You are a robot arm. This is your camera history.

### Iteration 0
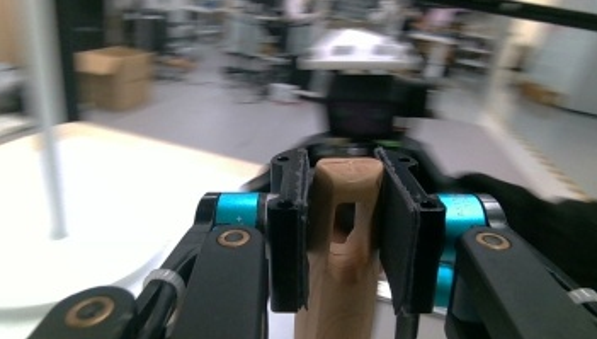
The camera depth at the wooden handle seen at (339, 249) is 98 millimeters.

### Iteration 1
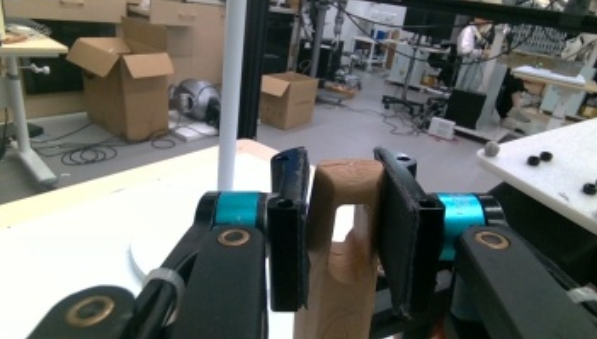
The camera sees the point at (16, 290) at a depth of 363 millimeters.
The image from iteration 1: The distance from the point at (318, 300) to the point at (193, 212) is 434 millimeters.
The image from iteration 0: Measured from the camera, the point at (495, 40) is 4017 millimeters away.
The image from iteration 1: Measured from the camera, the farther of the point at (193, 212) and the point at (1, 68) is the point at (1, 68).
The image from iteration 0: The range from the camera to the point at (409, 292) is 80 millimeters.
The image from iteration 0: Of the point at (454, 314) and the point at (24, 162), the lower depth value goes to the point at (454, 314).
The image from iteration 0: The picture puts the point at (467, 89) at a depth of 4305 millimeters.
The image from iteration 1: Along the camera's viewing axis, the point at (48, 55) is 1398 millimeters out.
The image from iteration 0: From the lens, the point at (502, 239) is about 69 millimeters away.
